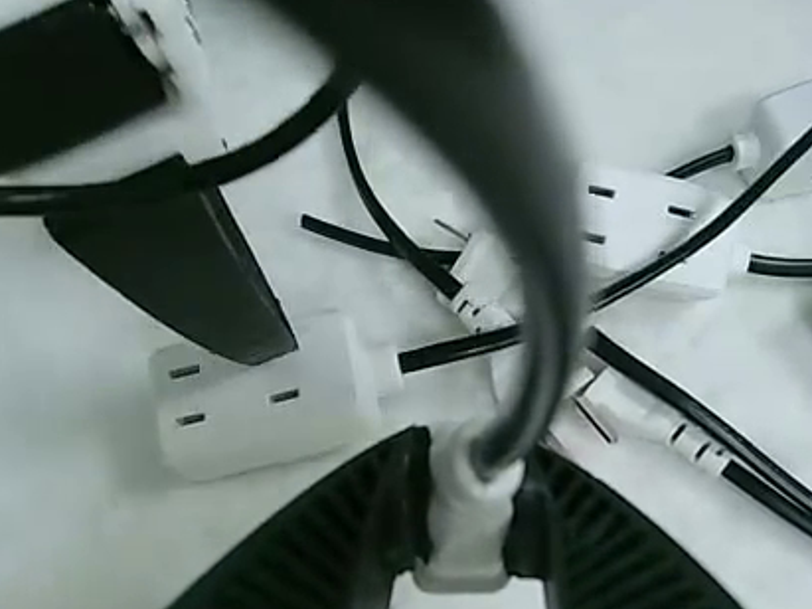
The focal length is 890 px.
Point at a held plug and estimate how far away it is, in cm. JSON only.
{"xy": [461, 546], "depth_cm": 12.2}
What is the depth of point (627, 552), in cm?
10.6
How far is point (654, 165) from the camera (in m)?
0.265
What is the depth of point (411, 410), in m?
0.222
